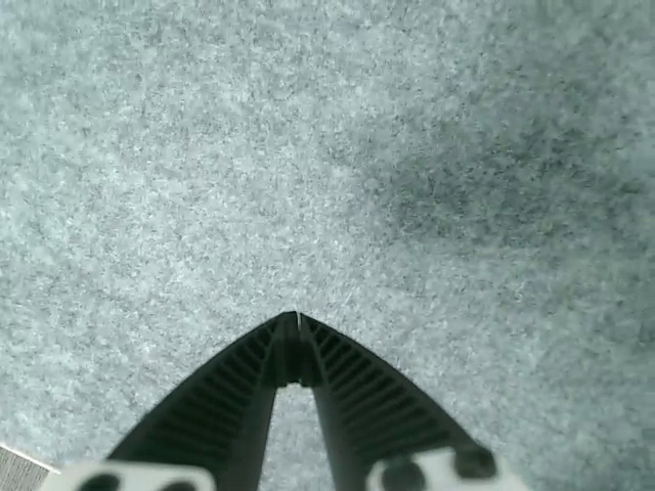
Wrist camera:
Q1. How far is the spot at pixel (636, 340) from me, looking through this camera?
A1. 19.2 cm

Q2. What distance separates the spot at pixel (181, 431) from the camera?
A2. 8.6 cm

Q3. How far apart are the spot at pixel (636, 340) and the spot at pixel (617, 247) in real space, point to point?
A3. 4.2 cm

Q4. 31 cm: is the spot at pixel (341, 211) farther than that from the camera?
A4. No

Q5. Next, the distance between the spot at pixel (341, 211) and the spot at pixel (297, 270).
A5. 3.1 cm

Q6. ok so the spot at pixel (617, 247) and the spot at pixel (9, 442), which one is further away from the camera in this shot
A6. The spot at pixel (9, 442)

